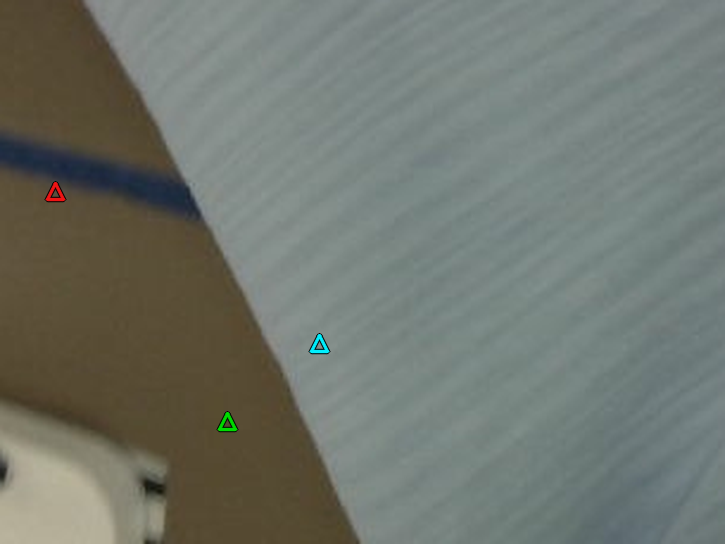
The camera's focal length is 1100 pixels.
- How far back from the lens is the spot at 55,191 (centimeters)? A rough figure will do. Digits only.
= 29
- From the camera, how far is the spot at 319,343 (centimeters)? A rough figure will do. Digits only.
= 21
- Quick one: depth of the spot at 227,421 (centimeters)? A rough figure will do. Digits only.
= 29
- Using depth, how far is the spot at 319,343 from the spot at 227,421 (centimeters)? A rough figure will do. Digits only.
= 9
